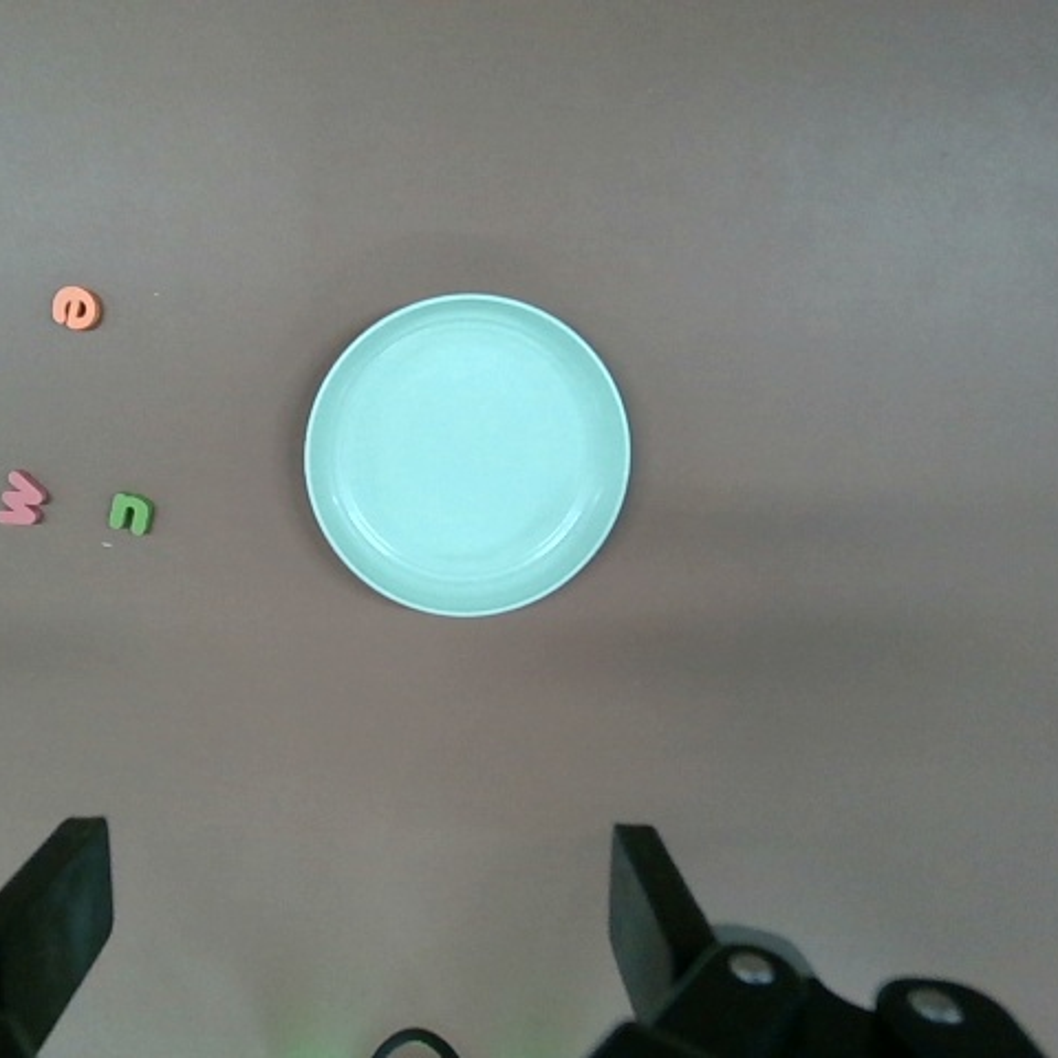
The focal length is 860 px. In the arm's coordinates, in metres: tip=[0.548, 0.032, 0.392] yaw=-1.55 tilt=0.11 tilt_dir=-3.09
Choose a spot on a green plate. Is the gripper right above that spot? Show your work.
Green plate: at (468, 457)
Going straight down, the gripper lands at: (398, 491)
Offset right in the image: about 0.044 m
Offset up in the image: about 0.022 m
Image right, in the arm's axes = (cos(yaw), sin(yaw)) = (cos(-1.55), sin(-1.55)) = (0.021, -1.000)
Image up, in the arm's axes = (-sin(yaw), cos(yaw)) = (1.000, 0.021)
Move = offset right * image right + offset up * image up = 0.044 * (0.021, -1.000) + 0.022 * (1.000, 0.021) = (0.023, -0.044) m
New position = tip + move = (0.548, 0.032) + (0.023, -0.044) = (0.571, -0.012) m
Length of the move = sqrt(0.023^2 + (-0.044)^2) = 0.050 m
Lined up (within 0.02 m)? 0.050 >= 0.02, so no
